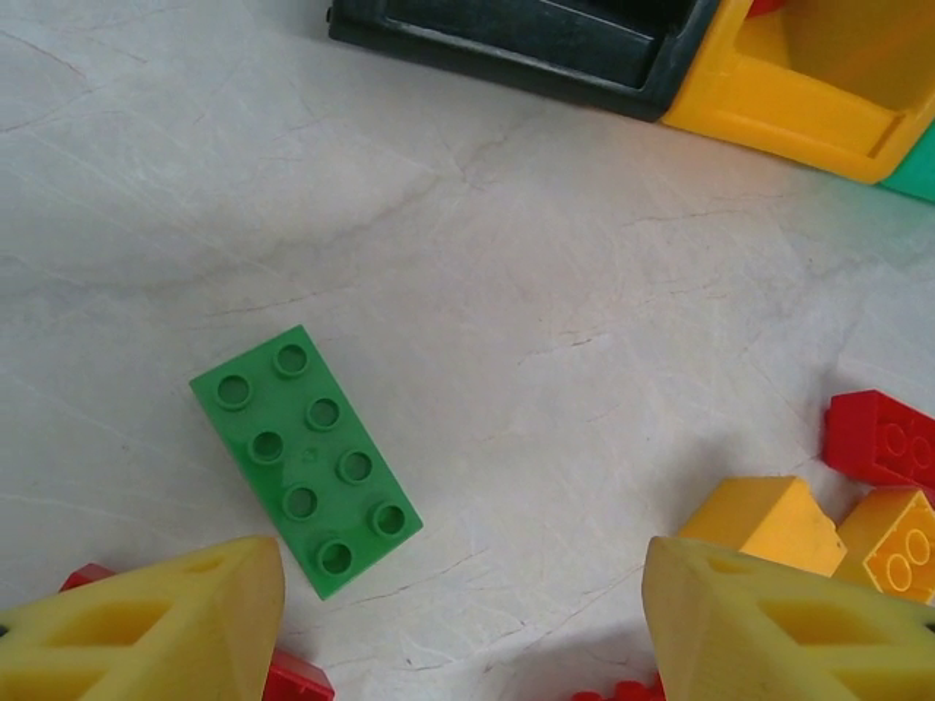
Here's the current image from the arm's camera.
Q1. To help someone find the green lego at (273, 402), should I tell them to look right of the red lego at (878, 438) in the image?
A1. no

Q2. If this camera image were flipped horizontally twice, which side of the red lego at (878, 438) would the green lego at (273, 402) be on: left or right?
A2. left

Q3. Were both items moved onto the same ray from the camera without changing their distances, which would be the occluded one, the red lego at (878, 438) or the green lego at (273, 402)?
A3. the red lego

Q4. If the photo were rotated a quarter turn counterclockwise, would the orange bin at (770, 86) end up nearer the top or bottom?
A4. top

